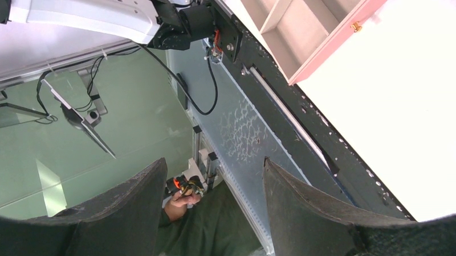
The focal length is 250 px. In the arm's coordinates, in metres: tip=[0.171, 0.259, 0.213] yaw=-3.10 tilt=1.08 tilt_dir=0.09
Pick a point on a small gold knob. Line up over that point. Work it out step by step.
Small gold knob: pixel (357, 28)
Going straight down, the gripper lands at: (425, 65)
Error right in the picture ≈ -0.063 m
Error up in the picture ≈ 0.007 m
Picture right, in the arm's axes = (cos(yaw), sin(yaw)) = (cos(-3.10), sin(-3.10)) = (-0.999, -0.042)
Picture up, in the arm's axes = (-sin(yaw), cos(yaw)) = (0.042, -0.999)
Move = error right * picture right + error up * picture up = -0.063 * (-0.999, -0.042) + 0.007 * (0.042, -0.999) = (0.063, -0.004) m
Goal = tip + move = (0.171, 0.259) + (0.063, -0.004) = (0.234, 0.255) m
Distance to move = sqrt(0.063^2 + (-0.004)^2) = 0.063 m
Lined up before moving (within 0.02 m)? 0.063 >= 0.02, so no
